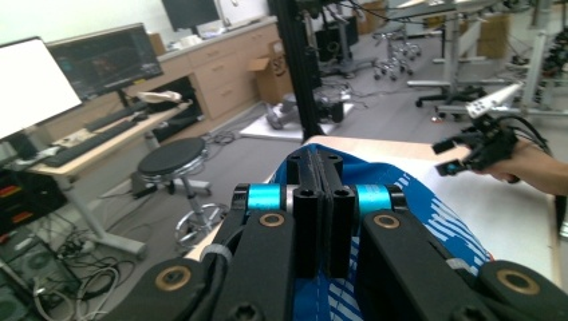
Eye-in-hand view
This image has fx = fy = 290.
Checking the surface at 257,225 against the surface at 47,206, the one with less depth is the surface at 257,225.
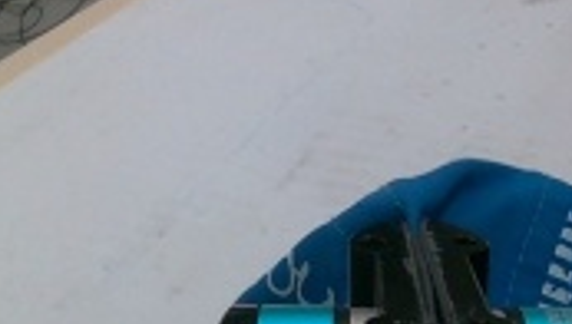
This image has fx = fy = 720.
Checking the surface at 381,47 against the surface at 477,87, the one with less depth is the surface at 477,87.
